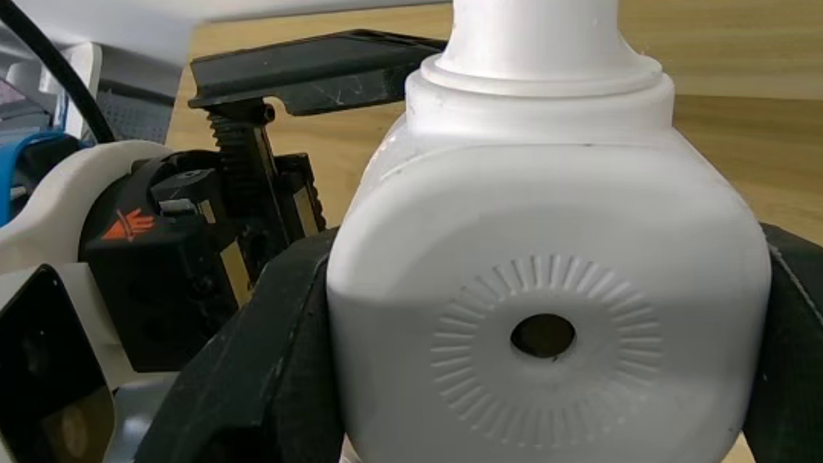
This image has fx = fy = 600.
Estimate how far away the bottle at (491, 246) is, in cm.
7.4
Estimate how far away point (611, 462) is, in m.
0.080
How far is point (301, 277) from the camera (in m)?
0.078
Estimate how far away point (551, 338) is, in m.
0.079
